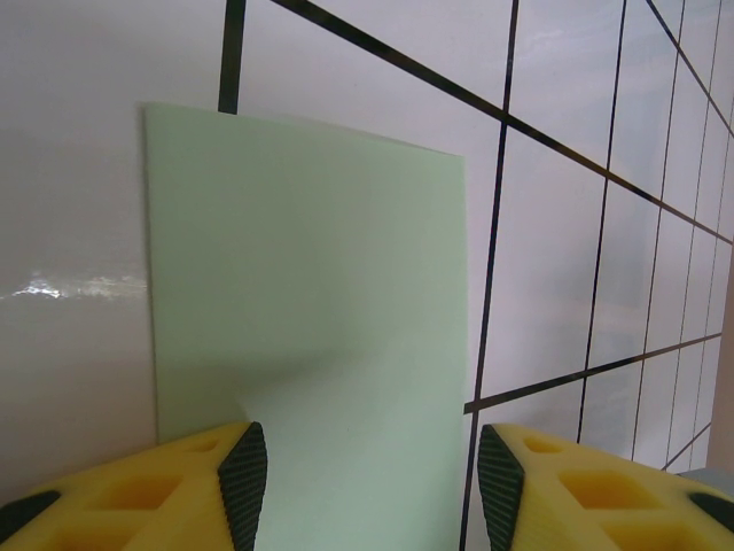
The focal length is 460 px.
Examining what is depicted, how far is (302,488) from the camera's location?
108 mm

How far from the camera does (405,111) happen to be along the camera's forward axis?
4.76 inches

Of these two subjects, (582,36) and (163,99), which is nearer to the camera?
(163,99)

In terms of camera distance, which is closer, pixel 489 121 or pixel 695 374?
pixel 489 121

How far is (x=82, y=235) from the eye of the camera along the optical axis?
0.072 metres

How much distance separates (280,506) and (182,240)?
6.5 cm

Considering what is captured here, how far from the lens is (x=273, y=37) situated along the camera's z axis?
3.64 inches

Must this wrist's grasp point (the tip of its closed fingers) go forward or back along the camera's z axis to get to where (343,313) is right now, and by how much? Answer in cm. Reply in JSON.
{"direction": "forward", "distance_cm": 1.9}

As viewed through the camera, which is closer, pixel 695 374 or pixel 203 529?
pixel 203 529

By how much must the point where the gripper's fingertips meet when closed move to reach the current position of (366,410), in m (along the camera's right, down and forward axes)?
(-0.001, 0.001, 0.027)

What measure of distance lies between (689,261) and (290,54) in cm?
38.9

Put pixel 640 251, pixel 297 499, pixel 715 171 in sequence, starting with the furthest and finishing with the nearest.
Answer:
pixel 715 171
pixel 640 251
pixel 297 499

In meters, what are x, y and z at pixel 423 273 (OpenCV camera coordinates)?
(0.017, -0.001, 0.132)

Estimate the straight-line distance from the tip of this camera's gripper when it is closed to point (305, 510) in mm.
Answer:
32

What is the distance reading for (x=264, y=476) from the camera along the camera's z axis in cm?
9.6

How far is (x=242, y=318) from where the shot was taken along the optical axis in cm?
9.4

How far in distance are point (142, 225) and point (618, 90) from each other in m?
0.237

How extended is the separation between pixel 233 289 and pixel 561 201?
152mm

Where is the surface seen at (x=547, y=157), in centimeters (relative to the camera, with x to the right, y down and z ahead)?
(7.2, -4.8, 17.9)

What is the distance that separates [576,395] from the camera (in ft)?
0.726

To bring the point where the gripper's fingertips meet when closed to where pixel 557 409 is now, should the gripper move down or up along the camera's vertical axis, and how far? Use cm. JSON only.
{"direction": "down", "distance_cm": 2.6}

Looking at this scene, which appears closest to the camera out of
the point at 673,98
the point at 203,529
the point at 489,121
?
the point at 203,529

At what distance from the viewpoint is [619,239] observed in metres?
0.244

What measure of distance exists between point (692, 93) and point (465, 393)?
1.034 ft

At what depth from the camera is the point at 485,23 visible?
142 mm

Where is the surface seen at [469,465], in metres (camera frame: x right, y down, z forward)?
(0.037, 0.066, 0.160)

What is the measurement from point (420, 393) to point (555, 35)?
0.146 meters
